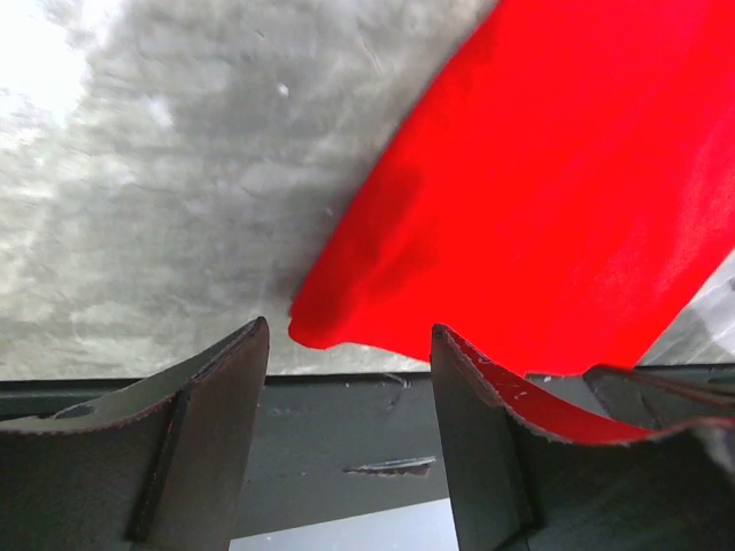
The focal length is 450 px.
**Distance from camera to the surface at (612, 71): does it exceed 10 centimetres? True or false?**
True

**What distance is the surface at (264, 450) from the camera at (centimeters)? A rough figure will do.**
The photo places the surface at (264, 450) at a depth of 22 centimetres.

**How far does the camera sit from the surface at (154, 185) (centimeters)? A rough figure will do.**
In this image, the depth of the surface at (154, 185) is roughly 13 centimetres.

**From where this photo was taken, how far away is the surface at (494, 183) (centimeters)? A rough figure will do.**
From the viewpoint of this photo, the surface at (494, 183) is 17 centimetres away.

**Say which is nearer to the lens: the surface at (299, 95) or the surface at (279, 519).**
Measured from the camera, the closer of the surface at (299, 95) and the surface at (279, 519) is the surface at (299, 95).

